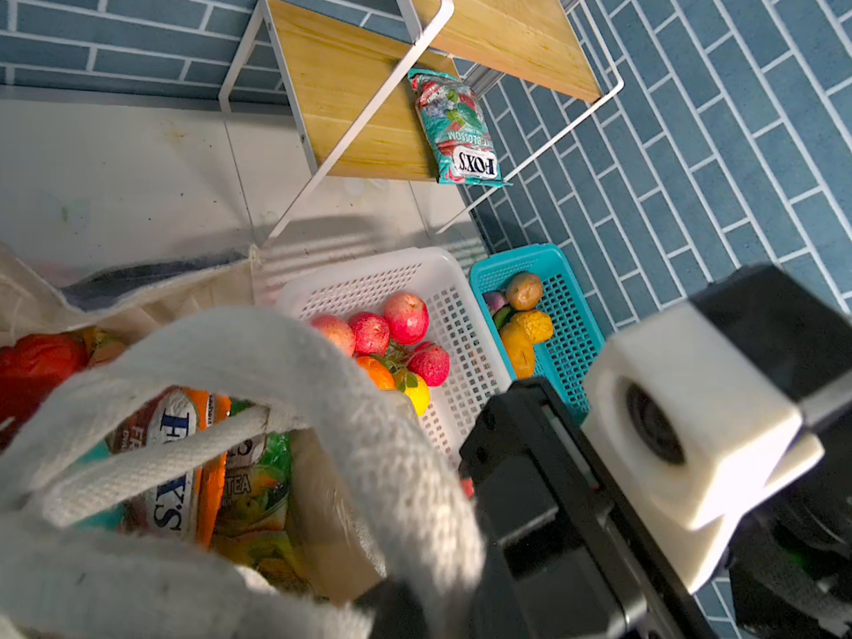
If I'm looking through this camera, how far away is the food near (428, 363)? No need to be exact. 58 centimeters from the camera.
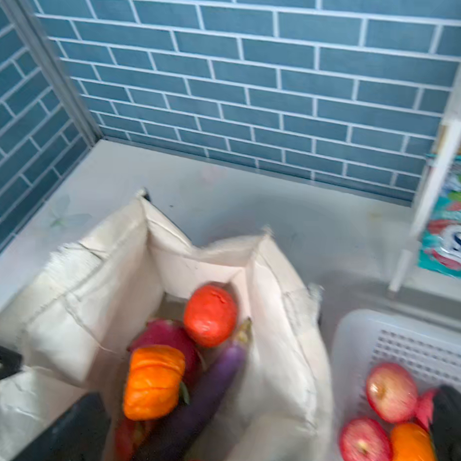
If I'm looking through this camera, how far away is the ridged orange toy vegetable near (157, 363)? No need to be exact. 35 centimeters from the camera.
